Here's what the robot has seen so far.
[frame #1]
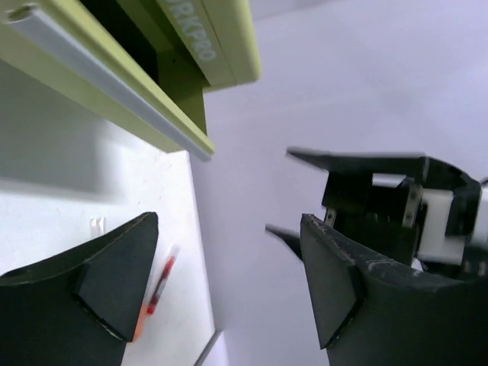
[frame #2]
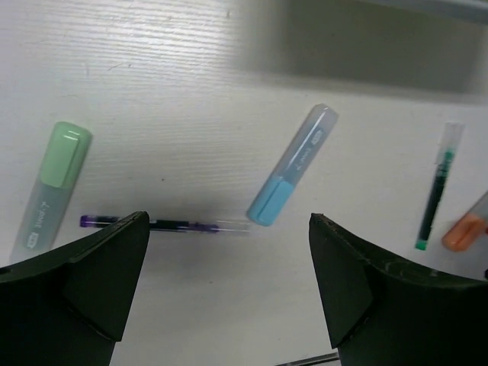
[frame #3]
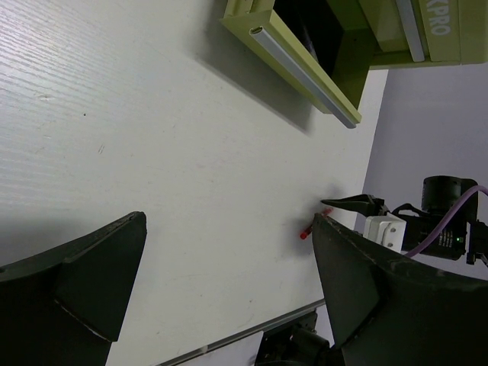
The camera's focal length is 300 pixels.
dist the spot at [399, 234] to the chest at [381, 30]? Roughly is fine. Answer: 10 inches
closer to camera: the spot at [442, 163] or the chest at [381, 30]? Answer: the chest at [381, 30]
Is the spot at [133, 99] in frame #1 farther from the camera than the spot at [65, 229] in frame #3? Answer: no
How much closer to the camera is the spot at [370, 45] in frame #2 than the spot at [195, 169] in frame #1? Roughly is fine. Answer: 19 inches
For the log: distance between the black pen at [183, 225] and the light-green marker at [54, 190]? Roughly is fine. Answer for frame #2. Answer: 4 inches
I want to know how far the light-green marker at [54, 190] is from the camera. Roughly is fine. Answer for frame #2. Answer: 8 inches
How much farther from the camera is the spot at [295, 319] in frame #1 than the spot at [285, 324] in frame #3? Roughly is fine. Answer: 7 inches
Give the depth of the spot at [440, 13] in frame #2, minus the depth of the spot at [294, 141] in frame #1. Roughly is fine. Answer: -18 inches
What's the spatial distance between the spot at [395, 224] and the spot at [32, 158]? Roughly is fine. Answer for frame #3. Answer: 15 inches
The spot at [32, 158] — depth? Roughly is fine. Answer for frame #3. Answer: 7 inches
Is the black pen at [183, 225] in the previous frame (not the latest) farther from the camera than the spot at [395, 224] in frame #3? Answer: no
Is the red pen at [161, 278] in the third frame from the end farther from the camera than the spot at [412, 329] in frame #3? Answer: yes
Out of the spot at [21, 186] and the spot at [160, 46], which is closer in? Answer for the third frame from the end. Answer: the spot at [21, 186]
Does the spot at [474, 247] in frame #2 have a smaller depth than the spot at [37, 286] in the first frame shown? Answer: no
